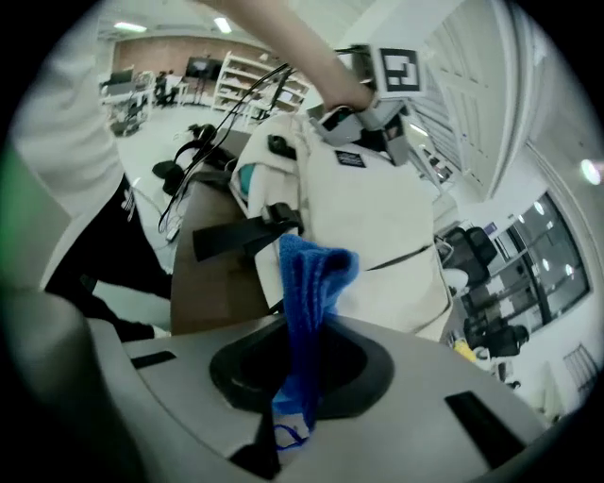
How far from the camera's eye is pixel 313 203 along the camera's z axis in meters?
0.153

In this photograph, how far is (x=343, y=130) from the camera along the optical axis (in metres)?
0.157

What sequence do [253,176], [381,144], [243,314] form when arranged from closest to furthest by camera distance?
[243,314] → [253,176] → [381,144]

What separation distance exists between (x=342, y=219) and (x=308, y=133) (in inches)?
6.48

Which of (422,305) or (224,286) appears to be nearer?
(224,286)

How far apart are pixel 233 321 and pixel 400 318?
197 mm

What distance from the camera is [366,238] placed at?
150mm

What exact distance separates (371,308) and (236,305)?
0.141m

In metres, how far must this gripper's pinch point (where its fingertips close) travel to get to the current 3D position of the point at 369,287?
0.081

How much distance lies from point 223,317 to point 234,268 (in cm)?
5.3

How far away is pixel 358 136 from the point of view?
16.5 centimetres

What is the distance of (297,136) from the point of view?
212mm

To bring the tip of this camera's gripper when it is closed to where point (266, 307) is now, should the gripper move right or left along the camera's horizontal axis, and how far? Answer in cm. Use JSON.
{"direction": "left", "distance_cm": 3.5}

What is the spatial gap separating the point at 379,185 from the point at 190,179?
0.971 feet

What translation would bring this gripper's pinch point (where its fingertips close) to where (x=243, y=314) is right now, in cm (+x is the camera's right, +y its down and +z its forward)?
(-5.5, 2.0, 2.1)

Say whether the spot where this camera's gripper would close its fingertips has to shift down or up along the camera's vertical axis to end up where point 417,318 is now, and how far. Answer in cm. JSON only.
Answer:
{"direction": "down", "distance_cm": 5.8}

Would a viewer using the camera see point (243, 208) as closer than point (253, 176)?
No

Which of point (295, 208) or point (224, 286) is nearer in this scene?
point (224, 286)

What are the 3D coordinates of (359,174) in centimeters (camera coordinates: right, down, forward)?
(6.8, -8.9, 16.6)

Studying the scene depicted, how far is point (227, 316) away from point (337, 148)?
9.53 inches

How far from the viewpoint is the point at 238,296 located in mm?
134

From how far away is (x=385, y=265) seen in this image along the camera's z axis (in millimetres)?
149

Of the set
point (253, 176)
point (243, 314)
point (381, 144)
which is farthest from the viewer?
point (381, 144)

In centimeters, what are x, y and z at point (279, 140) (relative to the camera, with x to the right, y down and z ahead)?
(-3.7, -14.7, 17.6)

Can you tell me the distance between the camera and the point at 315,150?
0.540ft

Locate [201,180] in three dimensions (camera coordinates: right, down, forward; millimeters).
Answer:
(-168, -100, 188)

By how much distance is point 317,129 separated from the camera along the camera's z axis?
0.158m
